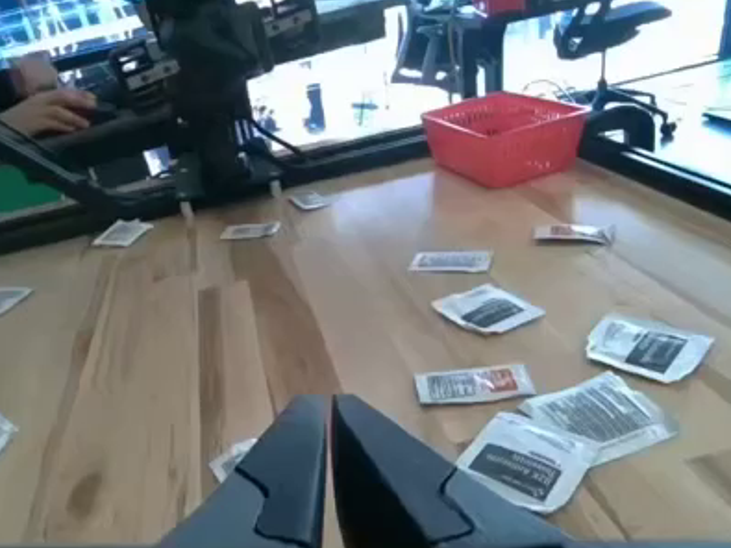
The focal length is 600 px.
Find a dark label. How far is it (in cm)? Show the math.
Location: (526, 473)
Edges: (480, 452), (552, 486)
Span in pixels = sqrt((552 - 480)**2 + (486 - 452)**2) = 80 px
Real span ~ 3.5 cm
Distance from the camera = focal length * real span / span in pixels = 600 * 3.5 / 80 = 26.2 cm
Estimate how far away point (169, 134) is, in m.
0.683
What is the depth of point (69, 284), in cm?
59.1
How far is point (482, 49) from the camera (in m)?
2.349
